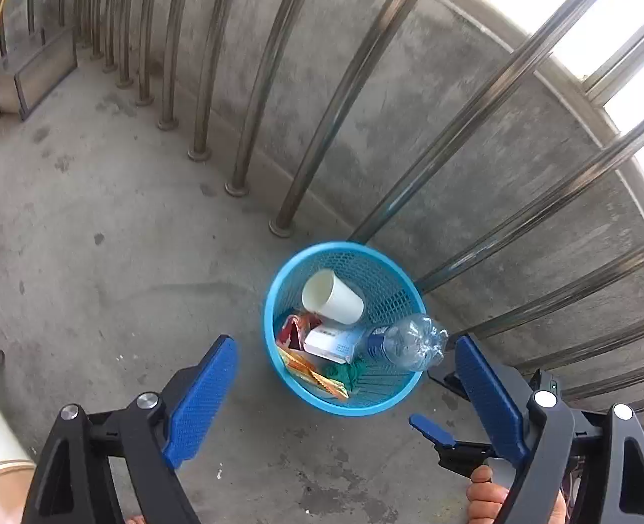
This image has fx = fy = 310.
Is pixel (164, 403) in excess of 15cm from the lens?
nope
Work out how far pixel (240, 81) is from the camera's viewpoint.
approx. 63.1cm
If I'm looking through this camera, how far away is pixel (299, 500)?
approx. 44.8cm
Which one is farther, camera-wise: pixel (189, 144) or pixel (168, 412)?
pixel (189, 144)
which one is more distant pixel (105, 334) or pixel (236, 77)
pixel (236, 77)
